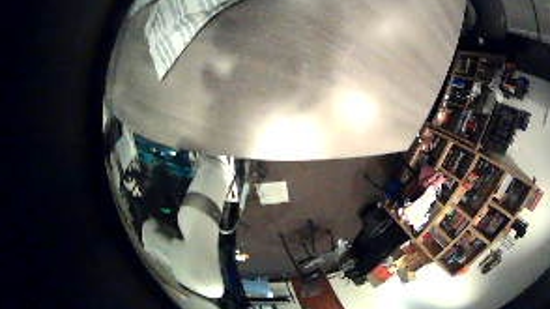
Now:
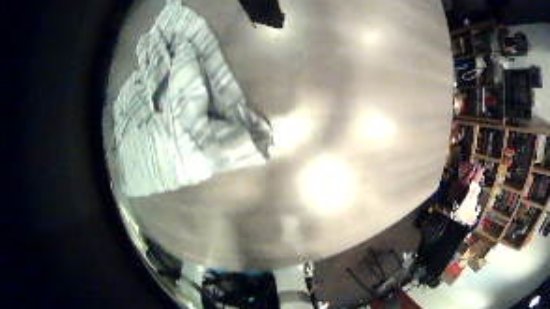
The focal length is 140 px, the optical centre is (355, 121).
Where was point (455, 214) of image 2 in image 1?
[404, 211]
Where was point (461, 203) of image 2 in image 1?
[413, 201]
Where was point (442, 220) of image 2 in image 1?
[386, 219]
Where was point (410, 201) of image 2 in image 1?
[379, 140]
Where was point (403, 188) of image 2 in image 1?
[378, 115]
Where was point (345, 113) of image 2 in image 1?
out of view
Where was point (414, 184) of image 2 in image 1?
[390, 120]
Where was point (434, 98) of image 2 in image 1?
[434, 52]
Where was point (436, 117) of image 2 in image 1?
[430, 69]
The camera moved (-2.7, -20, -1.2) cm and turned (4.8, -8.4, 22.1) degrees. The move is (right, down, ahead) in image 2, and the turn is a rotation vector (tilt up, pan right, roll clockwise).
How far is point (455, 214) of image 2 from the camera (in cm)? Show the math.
Match in image 1: (404, 211)
Lens distortion: too large to triangulate
Depth ≈ 91.4 cm
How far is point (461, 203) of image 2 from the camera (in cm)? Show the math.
Match in image 1: (413, 201)
Lens distortion: too large to triangulate
Depth ≈ 95.5 cm
